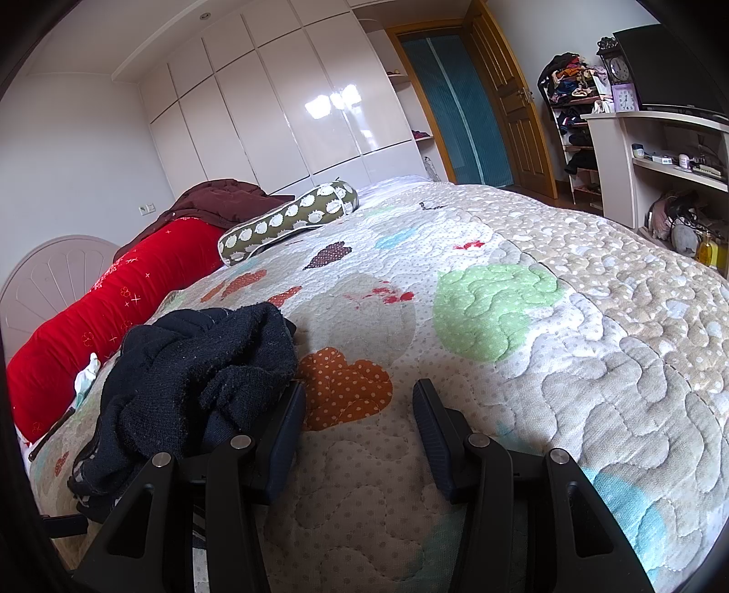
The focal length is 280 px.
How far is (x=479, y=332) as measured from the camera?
0.421 feet

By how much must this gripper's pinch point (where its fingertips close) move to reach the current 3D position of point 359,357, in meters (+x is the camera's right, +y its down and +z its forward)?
(-0.001, -0.013, 0.019)

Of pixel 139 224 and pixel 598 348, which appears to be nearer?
pixel 598 348

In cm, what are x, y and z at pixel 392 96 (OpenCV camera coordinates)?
(24.2, -164.2, 163.2)

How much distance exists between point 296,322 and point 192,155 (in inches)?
100.12

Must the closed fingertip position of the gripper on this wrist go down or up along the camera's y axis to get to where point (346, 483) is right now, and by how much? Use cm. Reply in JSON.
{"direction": "down", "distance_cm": 2.4}

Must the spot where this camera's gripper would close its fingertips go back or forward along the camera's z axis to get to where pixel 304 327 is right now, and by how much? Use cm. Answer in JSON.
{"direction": "forward", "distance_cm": 7.0}

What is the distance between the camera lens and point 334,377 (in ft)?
0.46

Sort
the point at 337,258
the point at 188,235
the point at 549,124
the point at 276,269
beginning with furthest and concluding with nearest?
1. the point at 549,124
2. the point at 188,235
3. the point at 276,269
4. the point at 337,258

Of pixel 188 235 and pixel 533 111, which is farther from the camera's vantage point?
pixel 533 111

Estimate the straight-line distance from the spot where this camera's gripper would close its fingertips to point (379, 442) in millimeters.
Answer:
33

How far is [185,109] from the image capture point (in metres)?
1.60

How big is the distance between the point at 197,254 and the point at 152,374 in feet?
2.84

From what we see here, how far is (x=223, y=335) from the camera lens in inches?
4.85

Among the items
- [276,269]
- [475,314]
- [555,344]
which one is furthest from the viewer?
[276,269]

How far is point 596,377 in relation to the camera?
7.6 cm

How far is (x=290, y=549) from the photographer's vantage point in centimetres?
6.8

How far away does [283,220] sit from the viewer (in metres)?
0.67

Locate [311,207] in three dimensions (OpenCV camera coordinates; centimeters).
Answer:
(-11.8, -25.8, 63.9)

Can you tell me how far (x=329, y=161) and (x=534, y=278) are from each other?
82.72 inches

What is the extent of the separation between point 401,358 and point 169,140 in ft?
9.32

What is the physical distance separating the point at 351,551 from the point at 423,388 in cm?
6.5

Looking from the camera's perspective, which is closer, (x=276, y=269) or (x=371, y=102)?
(x=276, y=269)

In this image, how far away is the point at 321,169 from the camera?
6.282 ft

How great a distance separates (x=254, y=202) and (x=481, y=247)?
0.94m

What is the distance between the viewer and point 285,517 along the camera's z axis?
7.9 cm

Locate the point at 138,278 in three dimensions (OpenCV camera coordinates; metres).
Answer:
(-0.604, -0.097, 0.584)
